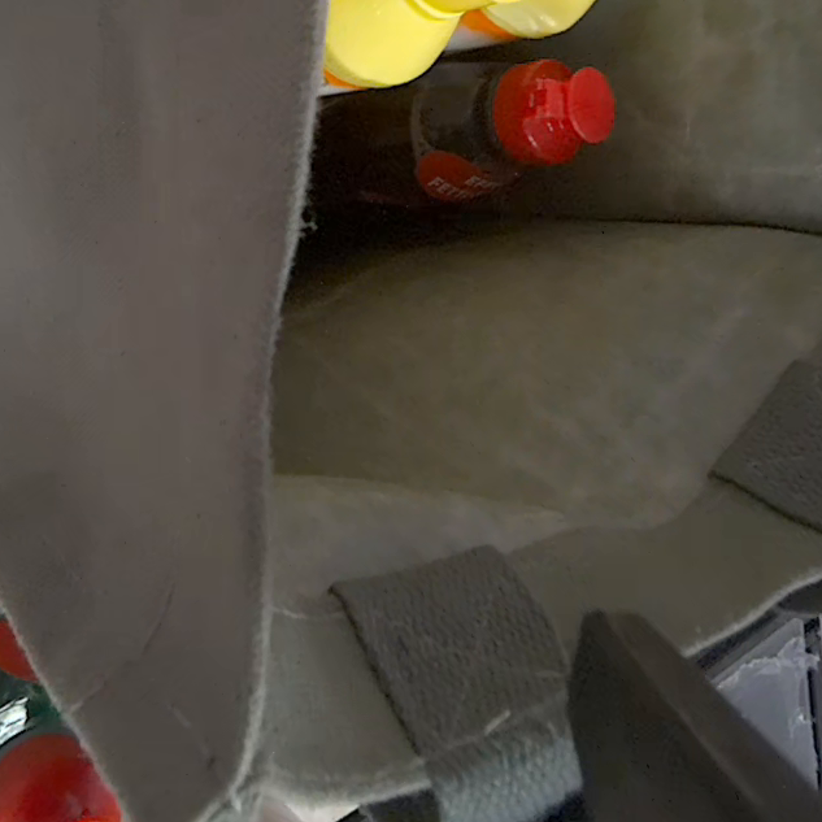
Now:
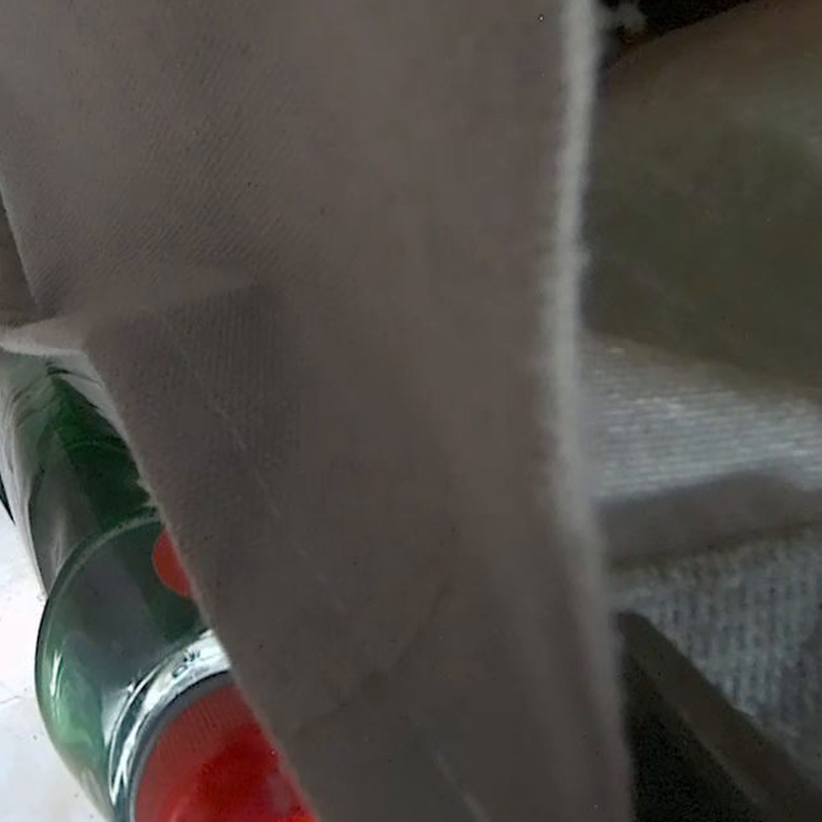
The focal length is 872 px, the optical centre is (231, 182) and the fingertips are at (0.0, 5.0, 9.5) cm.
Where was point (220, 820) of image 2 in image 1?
out of view
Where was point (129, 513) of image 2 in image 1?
out of view
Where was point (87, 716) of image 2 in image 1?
out of view
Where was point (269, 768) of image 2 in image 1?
[67, 791]
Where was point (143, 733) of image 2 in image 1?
out of view
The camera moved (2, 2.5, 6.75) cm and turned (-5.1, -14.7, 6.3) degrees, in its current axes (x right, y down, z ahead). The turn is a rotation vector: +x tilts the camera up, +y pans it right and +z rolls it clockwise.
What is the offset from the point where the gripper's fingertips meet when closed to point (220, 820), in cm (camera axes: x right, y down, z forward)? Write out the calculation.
Match in image 1: out of view, so can't triangulate
Depth ~ 11.3 cm
Right of the camera ~ -0.2 cm
Down from the camera ~ 7.8 cm
Offset = (right, down, depth) - fingertips = (-0.2, 7.8, 11.3) - (0.0, 5.0, 9.5) = (-0.2, 2.8, 1.8) cm
Between the fingers? no
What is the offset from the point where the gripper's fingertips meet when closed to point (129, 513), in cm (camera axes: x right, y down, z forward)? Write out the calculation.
Match in image 1: out of view, so can't triangulate
Depth ~ 16.1 cm
Right of the camera ~ -1.9 cm
Down from the camera ~ 5.7 cm
Offset = (right, down, depth) - fingertips = (-1.9, 5.7, 16.1) - (0.0, 5.0, 9.5) = (-1.9, 0.7, 6.6) cm
Between the fingers? no
